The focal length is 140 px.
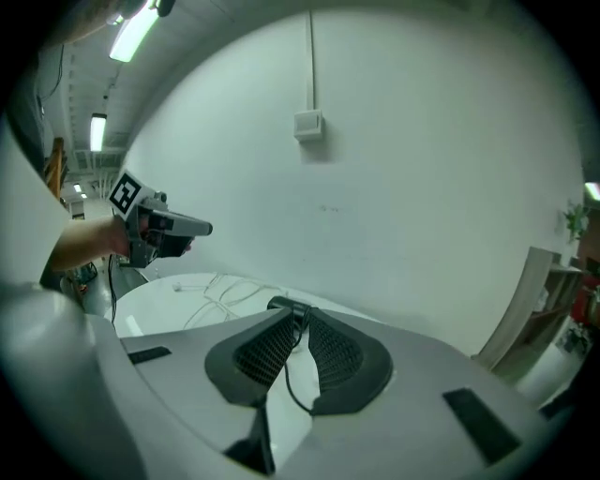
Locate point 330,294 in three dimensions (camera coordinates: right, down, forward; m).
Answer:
(0.112, 0.208, 0.509)

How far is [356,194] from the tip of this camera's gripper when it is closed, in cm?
39.9

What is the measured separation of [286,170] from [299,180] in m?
0.063

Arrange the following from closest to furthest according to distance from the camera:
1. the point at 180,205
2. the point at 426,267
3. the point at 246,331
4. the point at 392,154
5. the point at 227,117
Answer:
the point at 246,331
the point at 392,154
the point at 426,267
the point at 227,117
the point at 180,205

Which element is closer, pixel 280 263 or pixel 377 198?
pixel 377 198

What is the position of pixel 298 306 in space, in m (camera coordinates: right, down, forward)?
(-0.006, 0.176, 0.355)

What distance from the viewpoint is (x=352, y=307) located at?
0.488 m

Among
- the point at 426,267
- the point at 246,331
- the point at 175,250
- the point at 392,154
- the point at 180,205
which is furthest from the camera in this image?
the point at 180,205

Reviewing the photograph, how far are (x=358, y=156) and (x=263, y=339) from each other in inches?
18.90

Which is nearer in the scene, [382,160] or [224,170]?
[382,160]

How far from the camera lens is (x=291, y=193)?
0.477m

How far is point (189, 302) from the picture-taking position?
42.4 centimetres

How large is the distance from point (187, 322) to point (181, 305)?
10.3cm

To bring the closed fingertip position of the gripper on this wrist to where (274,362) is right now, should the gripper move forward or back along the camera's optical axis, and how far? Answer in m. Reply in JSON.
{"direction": "back", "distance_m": 0.032}

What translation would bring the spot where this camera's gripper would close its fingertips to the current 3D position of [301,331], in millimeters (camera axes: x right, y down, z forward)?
(9, 186, 225)

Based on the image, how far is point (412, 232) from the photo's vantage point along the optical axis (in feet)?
1.218

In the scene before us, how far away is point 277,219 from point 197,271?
71.7 centimetres

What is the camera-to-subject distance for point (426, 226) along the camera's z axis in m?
0.352

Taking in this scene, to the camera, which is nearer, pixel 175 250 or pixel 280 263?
pixel 175 250

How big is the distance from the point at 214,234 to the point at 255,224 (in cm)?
28.2

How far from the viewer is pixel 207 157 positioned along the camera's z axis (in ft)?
1.883

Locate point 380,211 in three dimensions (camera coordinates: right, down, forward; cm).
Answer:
(24.2, -8.7, 39.5)

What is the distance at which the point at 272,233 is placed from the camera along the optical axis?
539 millimetres

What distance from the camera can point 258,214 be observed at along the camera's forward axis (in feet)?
1.777

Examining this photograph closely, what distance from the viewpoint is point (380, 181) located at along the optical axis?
1.229 ft

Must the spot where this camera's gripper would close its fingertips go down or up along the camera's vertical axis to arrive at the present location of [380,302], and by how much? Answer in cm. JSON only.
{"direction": "down", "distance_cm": 17.3}

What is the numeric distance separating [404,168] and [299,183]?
335 millimetres
